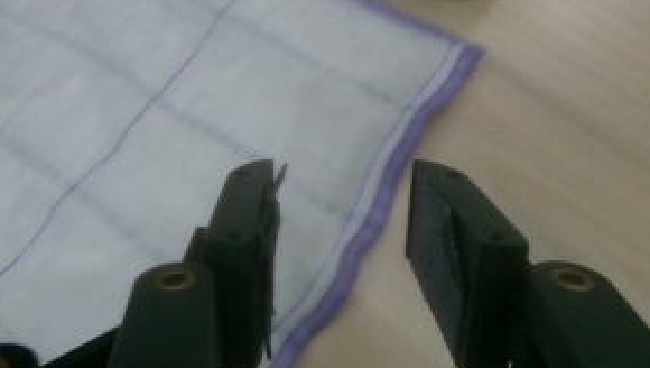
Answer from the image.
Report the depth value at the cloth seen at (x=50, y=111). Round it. roughly 17 centimetres
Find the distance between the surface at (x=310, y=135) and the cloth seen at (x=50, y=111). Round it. roughly 10 centimetres
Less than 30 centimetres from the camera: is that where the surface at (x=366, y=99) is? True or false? true
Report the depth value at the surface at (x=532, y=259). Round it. roughly 16 centimetres
